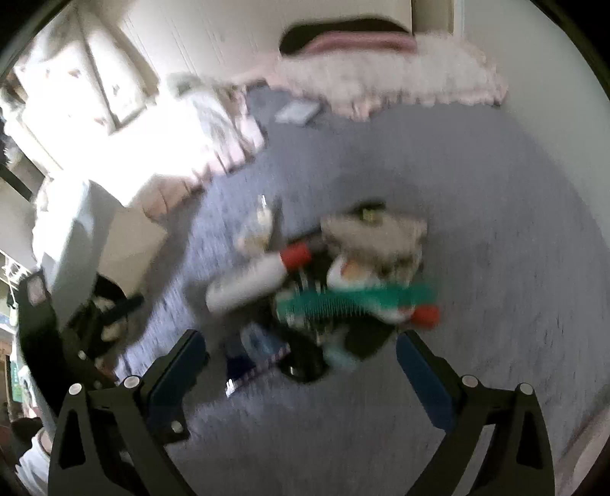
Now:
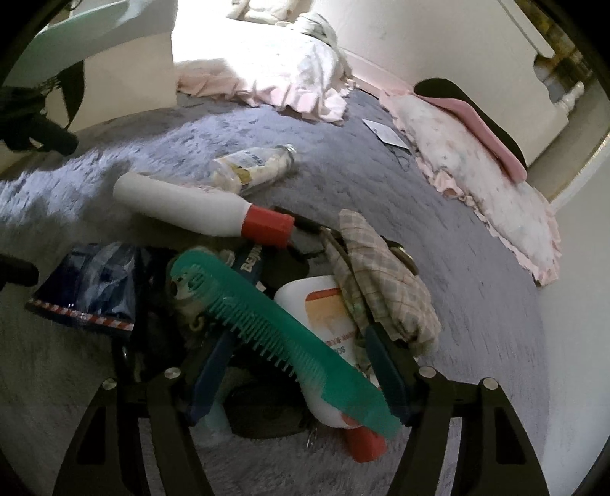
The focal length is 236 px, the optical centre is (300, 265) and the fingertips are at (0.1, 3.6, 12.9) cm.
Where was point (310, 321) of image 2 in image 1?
[351, 282]
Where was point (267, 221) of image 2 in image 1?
[295, 256]
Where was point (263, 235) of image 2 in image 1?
[299, 264]
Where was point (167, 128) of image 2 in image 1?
[181, 248]
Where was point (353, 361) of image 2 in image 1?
[384, 283]
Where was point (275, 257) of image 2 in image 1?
[311, 268]
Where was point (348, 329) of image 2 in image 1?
[370, 270]
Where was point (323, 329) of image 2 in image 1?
[359, 281]
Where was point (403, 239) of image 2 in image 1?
[369, 185]
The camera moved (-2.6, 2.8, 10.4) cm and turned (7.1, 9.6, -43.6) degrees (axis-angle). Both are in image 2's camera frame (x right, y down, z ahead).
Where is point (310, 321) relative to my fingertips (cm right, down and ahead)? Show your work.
In image 1: (351, 282)
Lens distortion: small
With the camera's turn undone = (351, 282) rotated by (-7.1, -9.6, 43.6) degrees = (278, 325)
Shift in x = 278 - 310 = -32 px
Pixels from centre = 278 - 300 = -22 px
Depth = (focal length * move right - pixels from centre * move ahead) / shift = (236 * (-2.6) - (-22) * 10.4) / (-32) = (-613.6 - (-228.8)) / (-32) = -384.8 / (-32) = 12.0 cm
Right of the camera = (x - centre x) * depth / focal length = (310 - 300) * 12.0 / 236 = 0.5 cm
Down from the camera = (y - centre y) * depth / focal length = (321 - 265) * 12.0 / 236 = 2.8 cm
From the fingertips = (right, down, depth) - fingertips = (0.5, 2.8, 12.0) - (0.1, 3.6, 12.9) = (0.4, -0.8, -0.9) cm
Between the fingers? yes
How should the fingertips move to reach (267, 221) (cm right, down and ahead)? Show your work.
In image 1: (295, 256)
Lens distortion: small
With the camera's turn undone = (295, 256) rotated by (-7.1, -9.6, 43.6) degrees = (256, 267)
Shift in y = 267 - 221 = 46 px
Pixels from centre = 267 - 265 = 2 px
Depth = (focal length * move down - pixels from centre * move ahead) / shift = (236 * 2.8 - 2 * 10.4) / 46 = (660.8 - 20.8) / 46 = 640 / 46 = 13.9 cm
Right of the camera = (x - centre x) * depth / focal length = (267 - 300) * 13.9 / 236 = -1.9 cm
Down from the camera = (y - centre y) * depth / focal length = (221 - 265) * 13.9 / 236 = -2.6 cm
From the fingertips = (right, down, depth) - fingertips = (-1.9, -2.6, 13.9) - (0.1, 3.6, 12.9) = (-2.0, -6.2, 1.0) cm
Between the fingers? no
